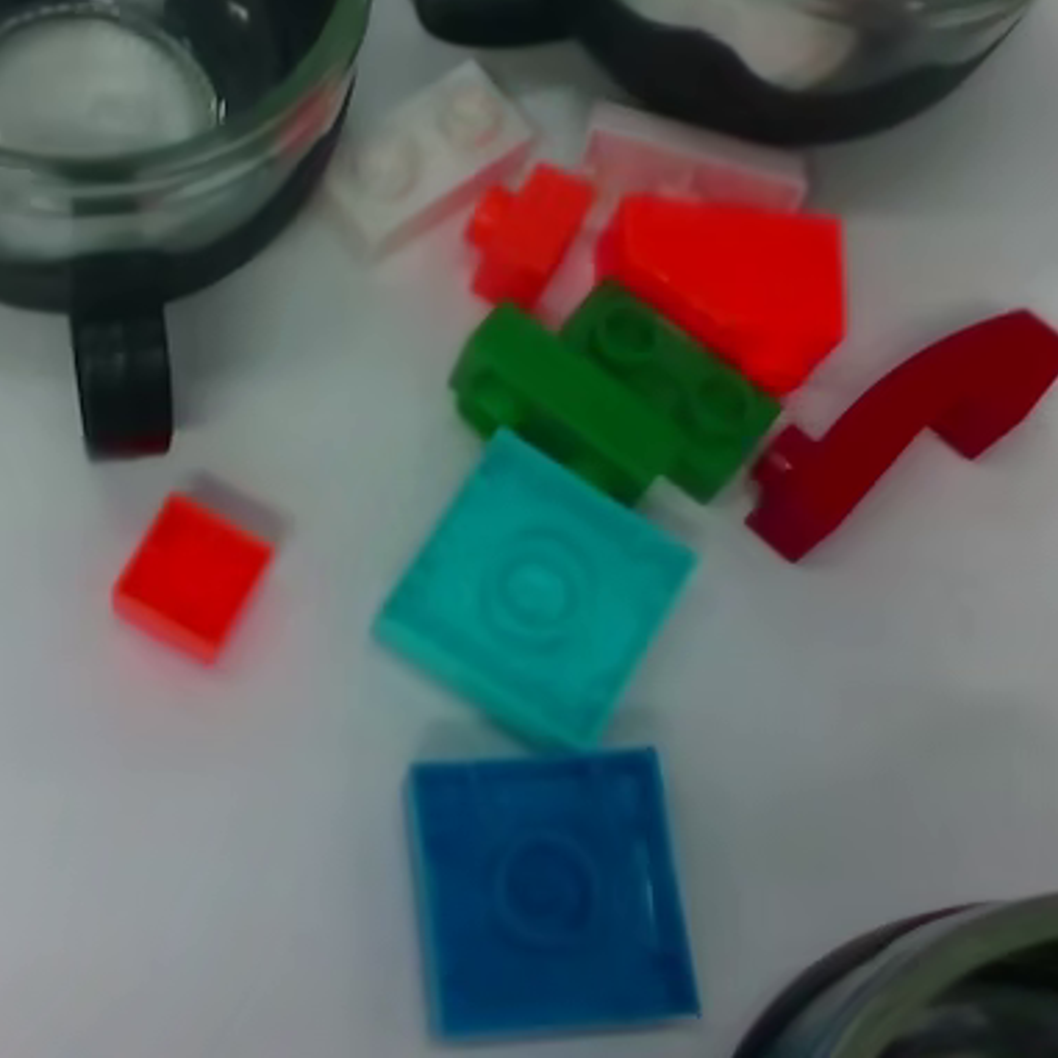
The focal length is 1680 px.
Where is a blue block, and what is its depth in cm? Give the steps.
Position in the image: (551, 887)
Opposite edges: (418, 905), (675, 881)
Apparent size = sqrt((675 - 418)^2 + (905 - 881)^2) = 258 px
Actual size: about 3.2 cm
Distance from the camera = focal length * actual size / apparent size = 1680 * 3.2 / 258 = 20.8 cm
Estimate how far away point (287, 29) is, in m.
0.23
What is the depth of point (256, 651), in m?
0.22
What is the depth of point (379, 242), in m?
0.24
